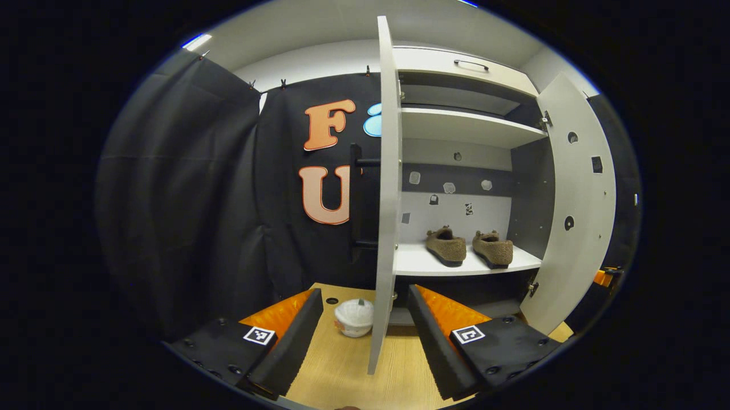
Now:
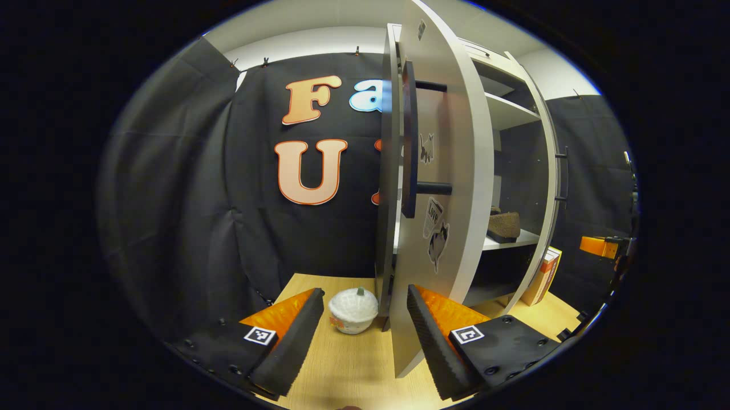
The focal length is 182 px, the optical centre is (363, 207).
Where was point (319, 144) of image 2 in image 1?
[337, 170]
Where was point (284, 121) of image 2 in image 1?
[305, 147]
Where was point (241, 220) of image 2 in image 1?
[270, 234]
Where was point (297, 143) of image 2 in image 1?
[318, 168]
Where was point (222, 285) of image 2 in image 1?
[248, 288]
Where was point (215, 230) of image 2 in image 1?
[245, 242]
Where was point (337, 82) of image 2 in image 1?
[352, 106]
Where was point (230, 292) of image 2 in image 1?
[255, 295]
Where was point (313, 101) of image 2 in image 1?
[331, 127]
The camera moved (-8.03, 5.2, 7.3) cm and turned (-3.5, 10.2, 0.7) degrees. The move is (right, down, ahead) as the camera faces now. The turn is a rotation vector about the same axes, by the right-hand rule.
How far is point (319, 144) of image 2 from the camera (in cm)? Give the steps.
Match in image 1: (337, 170)
Lens distortion: too large to triangulate
Depth by eye ≈ 71.1 cm
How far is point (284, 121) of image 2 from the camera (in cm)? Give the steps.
Match in image 1: (305, 147)
Lens distortion: too large to triangulate
Depth by eye ≈ 69.3 cm
